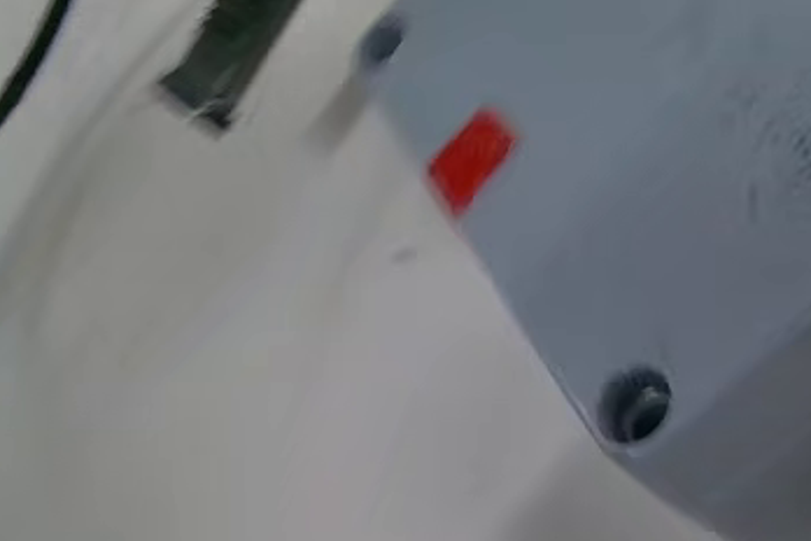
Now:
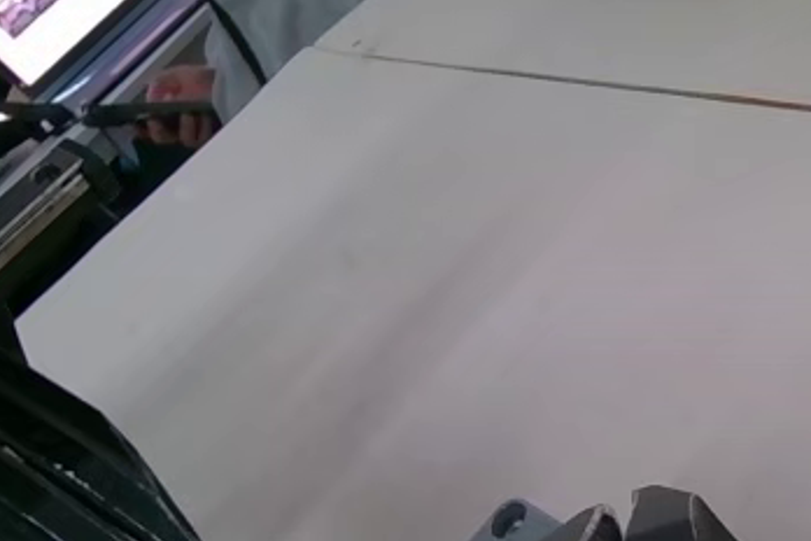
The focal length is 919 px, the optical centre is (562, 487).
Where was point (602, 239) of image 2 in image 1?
out of view
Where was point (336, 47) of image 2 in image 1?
out of view
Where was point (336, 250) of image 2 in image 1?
out of view
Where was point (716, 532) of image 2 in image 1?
on the gripper
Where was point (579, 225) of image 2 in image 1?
out of view
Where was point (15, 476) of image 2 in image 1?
out of view
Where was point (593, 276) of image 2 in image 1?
out of view
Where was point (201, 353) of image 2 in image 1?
out of view
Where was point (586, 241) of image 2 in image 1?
out of view
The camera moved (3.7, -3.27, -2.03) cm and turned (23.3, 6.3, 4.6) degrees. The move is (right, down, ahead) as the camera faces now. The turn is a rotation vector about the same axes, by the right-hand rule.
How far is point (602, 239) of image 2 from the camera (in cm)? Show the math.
In image 1: out of view, so can't triangulate
Depth by eye: about 28.2 cm
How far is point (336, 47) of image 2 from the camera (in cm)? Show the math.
In image 1: out of view, so can't triangulate
Depth by eye: about 57.2 cm
